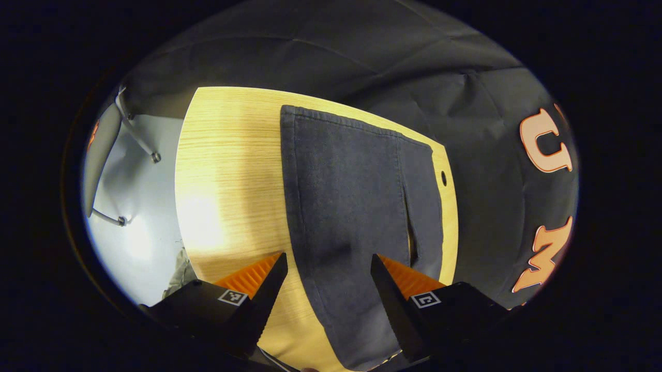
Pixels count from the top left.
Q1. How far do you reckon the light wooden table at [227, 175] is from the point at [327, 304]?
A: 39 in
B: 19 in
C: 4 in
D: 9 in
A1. D

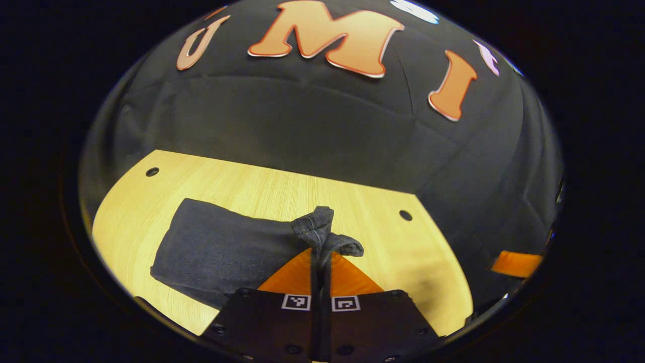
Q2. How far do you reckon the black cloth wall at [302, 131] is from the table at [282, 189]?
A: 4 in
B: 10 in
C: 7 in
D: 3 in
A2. C

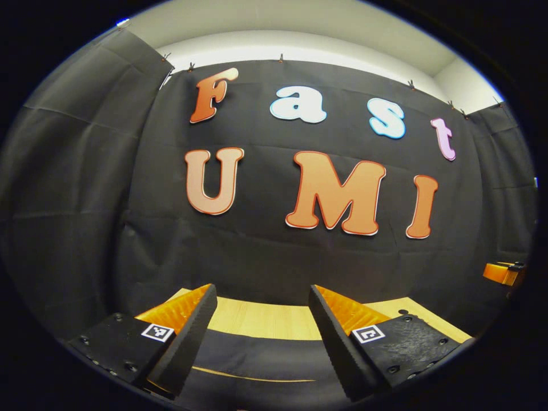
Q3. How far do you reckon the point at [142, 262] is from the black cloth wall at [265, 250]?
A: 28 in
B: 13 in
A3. A

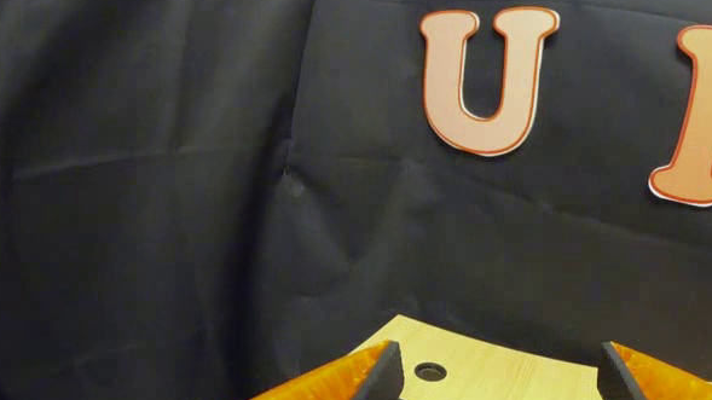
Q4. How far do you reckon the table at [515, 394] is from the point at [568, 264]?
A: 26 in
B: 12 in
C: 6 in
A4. B

